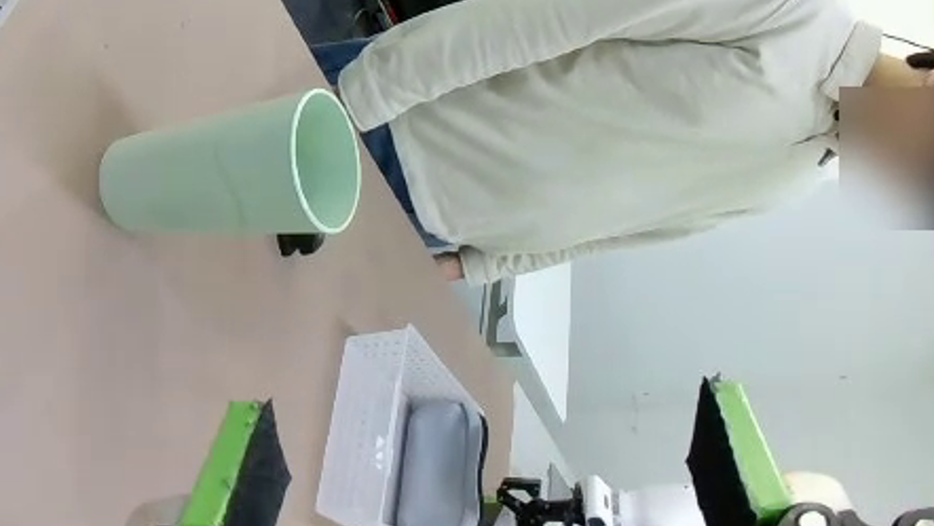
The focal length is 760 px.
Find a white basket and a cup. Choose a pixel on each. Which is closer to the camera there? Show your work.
White basket: pixel (389, 370), depth ~ 76.5 cm
Cup: pixel (256, 170), depth ~ 42.3 cm
Depths: 42.3 < 76.5
Answer: cup
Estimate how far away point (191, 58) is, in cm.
58.5
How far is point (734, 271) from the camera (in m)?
2.865
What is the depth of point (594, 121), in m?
0.936
